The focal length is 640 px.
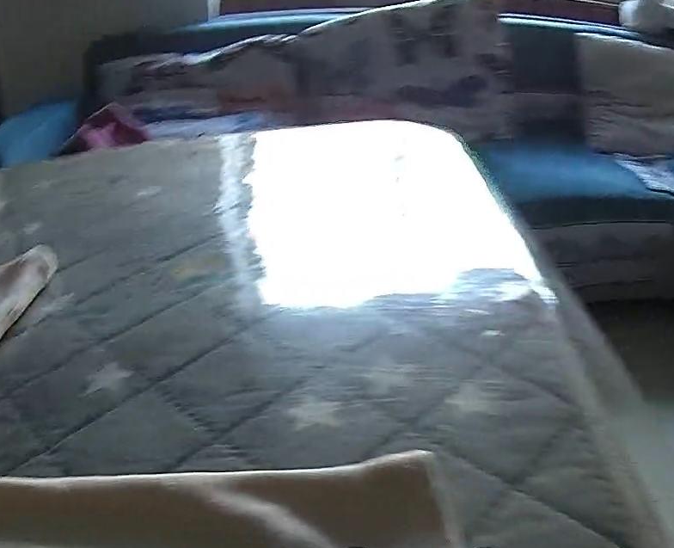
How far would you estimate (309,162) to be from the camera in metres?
0.540

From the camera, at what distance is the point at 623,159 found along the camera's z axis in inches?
66.04

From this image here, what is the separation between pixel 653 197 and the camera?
56.01 inches

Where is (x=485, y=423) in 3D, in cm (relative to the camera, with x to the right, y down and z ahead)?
(5.6, 5.6, 22.8)

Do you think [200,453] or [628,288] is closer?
[200,453]

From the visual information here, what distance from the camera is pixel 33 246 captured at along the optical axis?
0.426 m

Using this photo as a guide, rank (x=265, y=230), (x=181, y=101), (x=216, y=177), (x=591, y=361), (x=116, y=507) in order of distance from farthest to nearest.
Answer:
(x=181, y=101) > (x=216, y=177) > (x=265, y=230) > (x=591, y=361) > (x=116, y=507)

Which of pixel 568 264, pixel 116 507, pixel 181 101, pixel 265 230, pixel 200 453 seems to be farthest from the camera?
pixel 181 101

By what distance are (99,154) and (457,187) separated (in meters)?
0.380

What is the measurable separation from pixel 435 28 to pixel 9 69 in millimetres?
1410

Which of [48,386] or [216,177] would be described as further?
[216,177]

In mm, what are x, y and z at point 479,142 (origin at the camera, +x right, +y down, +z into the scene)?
(406, -399, 1819)

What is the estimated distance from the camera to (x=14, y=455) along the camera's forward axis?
0.225 m

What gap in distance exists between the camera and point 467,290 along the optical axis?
0.323 metres

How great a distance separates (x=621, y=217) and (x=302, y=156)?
3.667ft

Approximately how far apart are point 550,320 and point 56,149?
160.0cm

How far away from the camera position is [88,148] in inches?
59.03

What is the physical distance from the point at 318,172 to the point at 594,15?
2.205m

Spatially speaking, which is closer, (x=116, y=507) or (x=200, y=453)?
(x=116, y=507)

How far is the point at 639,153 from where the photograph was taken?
5.735 feet

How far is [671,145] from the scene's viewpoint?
1.730 m

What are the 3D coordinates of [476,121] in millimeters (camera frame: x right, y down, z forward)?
(400, -465, 1828)

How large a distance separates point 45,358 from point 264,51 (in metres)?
1.661
